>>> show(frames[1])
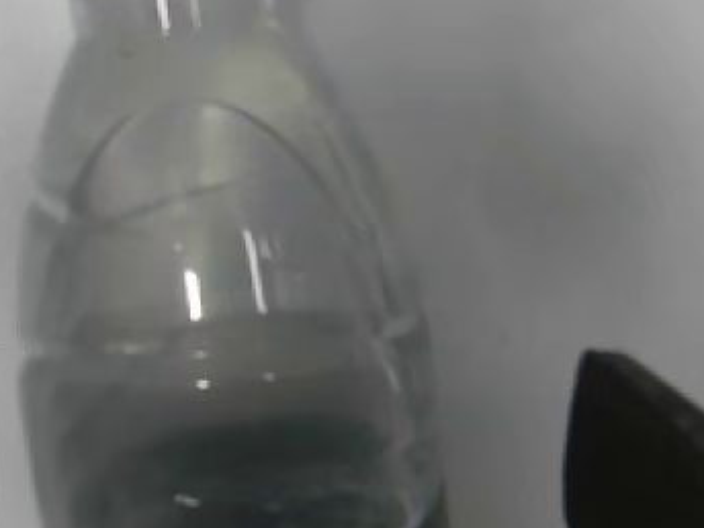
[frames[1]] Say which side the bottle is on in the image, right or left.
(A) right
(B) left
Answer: (B) left
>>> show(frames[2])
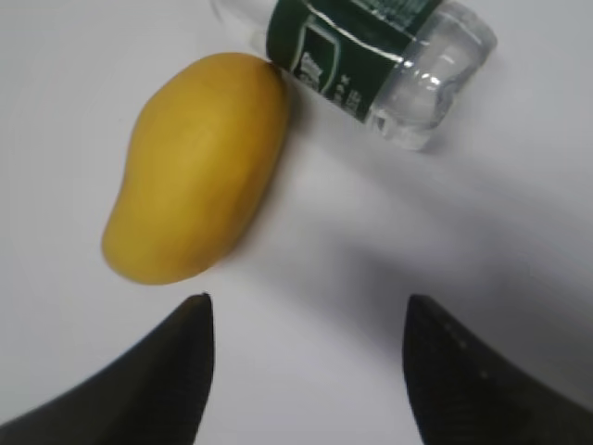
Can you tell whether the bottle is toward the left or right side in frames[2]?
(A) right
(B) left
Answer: (A) right
